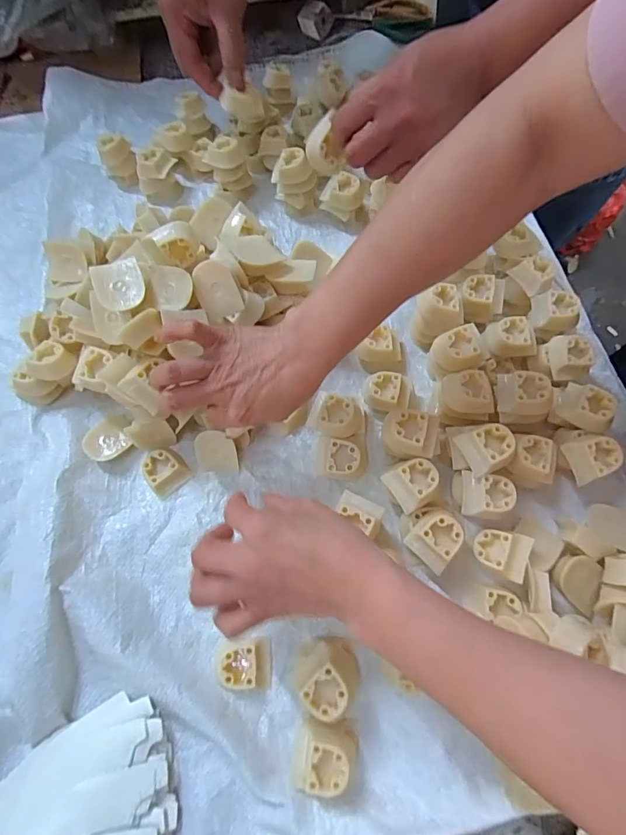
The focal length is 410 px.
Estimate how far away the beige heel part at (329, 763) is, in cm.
30.2
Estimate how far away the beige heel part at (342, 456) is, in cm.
38.4
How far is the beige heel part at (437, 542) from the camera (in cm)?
33.6
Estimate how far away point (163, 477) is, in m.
0.39
